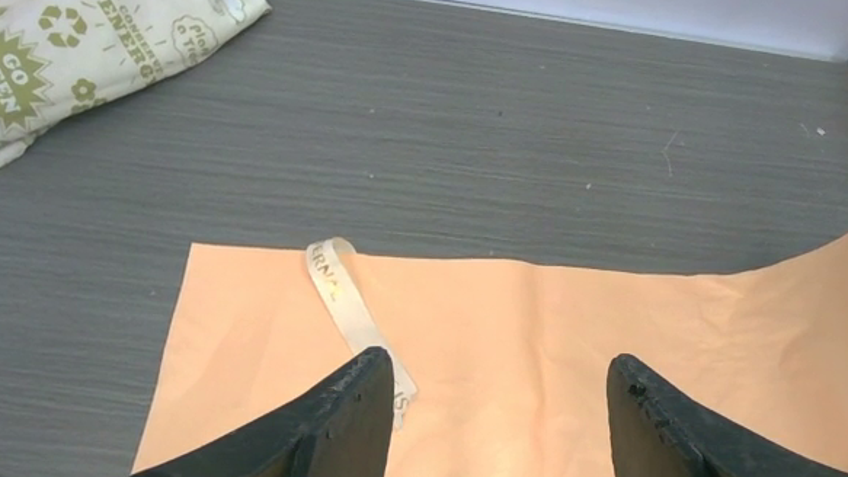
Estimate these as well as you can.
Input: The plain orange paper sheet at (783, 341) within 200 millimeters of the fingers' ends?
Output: No.
